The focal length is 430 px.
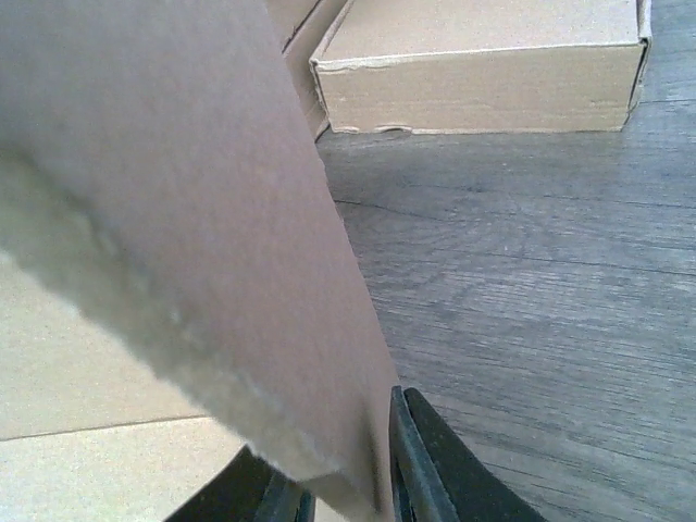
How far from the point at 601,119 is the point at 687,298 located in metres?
0.112

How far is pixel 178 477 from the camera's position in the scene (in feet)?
0.590

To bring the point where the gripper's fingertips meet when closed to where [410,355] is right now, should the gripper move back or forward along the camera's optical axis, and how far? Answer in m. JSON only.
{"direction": "forward", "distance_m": 0.095}

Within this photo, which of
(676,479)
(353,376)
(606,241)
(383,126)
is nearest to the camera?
(353,376)

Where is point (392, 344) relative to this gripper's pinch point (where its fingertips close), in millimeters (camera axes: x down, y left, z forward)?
(4, -20, 100)

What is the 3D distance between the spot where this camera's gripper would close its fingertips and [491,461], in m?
0.091

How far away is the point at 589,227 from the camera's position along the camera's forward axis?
20.5 centimetres

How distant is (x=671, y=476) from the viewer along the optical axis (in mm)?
142

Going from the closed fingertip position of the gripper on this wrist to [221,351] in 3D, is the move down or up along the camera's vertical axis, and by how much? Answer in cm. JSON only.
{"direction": "up", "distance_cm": 2.6}

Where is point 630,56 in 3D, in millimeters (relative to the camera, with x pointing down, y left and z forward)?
(-100, -139, 205)

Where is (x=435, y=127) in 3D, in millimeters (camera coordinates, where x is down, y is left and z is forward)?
(-86, -58, 272)

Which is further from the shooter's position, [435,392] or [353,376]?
[435,392]

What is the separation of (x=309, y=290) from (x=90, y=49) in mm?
43

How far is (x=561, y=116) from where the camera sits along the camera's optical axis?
240mm

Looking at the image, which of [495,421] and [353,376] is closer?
[353,376]

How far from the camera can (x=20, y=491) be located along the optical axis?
7.78 inches

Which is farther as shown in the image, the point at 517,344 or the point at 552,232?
the point at 552,232

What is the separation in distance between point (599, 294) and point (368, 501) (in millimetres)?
156

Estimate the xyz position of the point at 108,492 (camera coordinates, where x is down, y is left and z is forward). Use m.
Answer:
(0.102, 0.104, 0.184)

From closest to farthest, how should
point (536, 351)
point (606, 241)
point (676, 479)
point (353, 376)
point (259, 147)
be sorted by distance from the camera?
point (259, 147) → point (353, 376) → point (676, 479) → point (536, 351) → point (606, 241)

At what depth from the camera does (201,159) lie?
46 mm

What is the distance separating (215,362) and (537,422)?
0.157 metres

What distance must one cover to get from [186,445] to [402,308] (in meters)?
0.116

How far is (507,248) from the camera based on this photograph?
0.689ft

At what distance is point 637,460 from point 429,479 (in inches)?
5.09

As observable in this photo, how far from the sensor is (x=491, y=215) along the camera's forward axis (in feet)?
0.736

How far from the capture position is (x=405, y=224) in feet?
0.774
